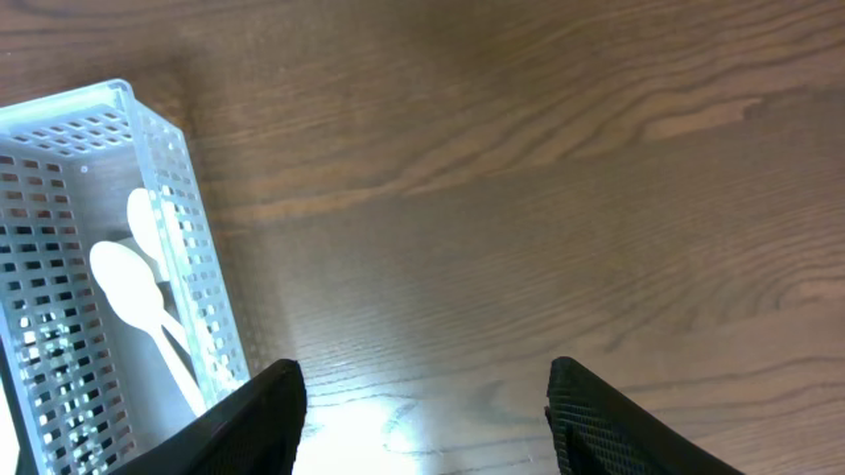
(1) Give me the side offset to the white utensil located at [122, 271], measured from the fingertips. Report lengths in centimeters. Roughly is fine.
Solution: Estimate: 25 centimeters left.
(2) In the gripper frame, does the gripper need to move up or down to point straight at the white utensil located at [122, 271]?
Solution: It's down.
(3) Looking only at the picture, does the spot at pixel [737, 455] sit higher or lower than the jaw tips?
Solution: In the picture, the spot at pixel [737, 455] appears lower than the jaw tips.
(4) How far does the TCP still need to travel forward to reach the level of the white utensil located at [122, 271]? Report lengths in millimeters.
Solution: 236 millimeters or so.
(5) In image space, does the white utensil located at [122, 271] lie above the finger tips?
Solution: Yes.
